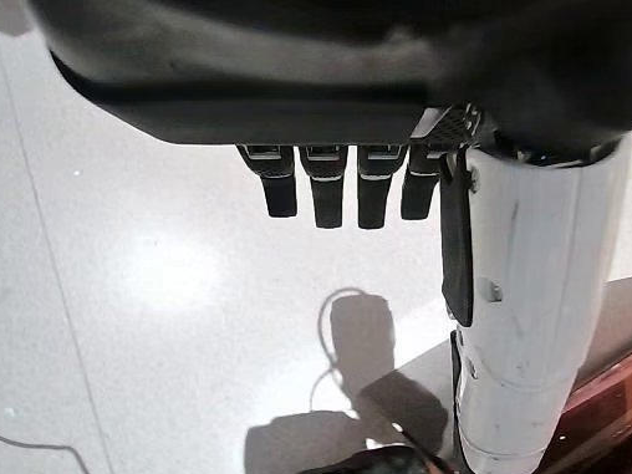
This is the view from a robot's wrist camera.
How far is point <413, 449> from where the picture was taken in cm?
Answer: 44.3
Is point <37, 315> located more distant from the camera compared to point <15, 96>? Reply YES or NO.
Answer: NO.
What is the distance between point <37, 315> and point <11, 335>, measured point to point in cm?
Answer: 3.8
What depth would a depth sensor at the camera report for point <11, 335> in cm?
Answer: 55.2
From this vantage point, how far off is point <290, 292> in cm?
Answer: 54.0
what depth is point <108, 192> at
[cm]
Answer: 62.1
